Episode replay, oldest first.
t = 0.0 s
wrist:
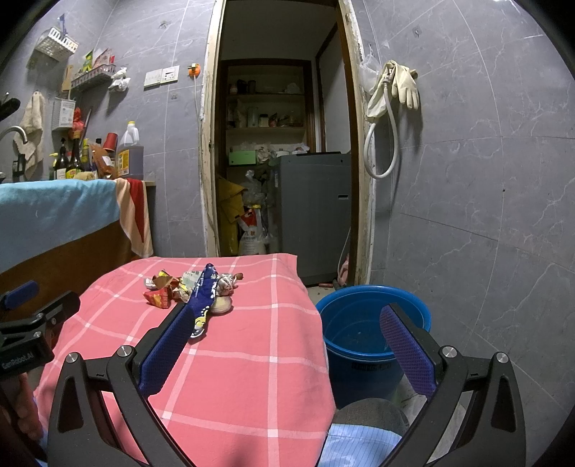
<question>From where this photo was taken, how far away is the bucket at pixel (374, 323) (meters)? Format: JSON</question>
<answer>{"answer_m": 0.56}</answer>
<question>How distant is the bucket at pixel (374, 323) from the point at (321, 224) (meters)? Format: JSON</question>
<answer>{"answer_m": 0.86}</answer>
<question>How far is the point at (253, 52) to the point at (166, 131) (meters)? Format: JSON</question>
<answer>{"answer_m": 1.73}</answer>
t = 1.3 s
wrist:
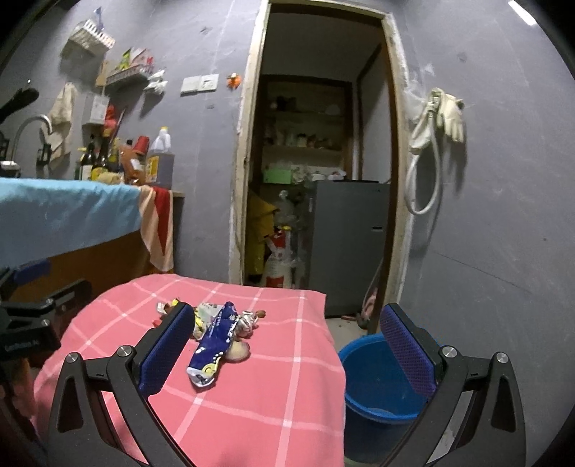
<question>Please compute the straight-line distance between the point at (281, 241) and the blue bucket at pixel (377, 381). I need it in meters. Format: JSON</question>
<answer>{"answer_m": 1.40}</answer>
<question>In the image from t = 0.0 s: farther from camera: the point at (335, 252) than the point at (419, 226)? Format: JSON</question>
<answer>{"answer": true}</answer>
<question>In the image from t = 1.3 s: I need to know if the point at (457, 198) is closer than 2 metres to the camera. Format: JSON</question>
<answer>{"answer": true}</answer>
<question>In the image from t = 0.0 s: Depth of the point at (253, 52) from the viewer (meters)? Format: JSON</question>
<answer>{"answer_m": 1.65}</answer>
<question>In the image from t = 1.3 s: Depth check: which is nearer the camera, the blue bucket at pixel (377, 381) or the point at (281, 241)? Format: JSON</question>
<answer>{"answer": "blue bucket at pixel (377, 381)"}</answer>
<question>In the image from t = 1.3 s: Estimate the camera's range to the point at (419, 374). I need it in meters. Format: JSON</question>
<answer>{"answer_m": 0.06}</answer>
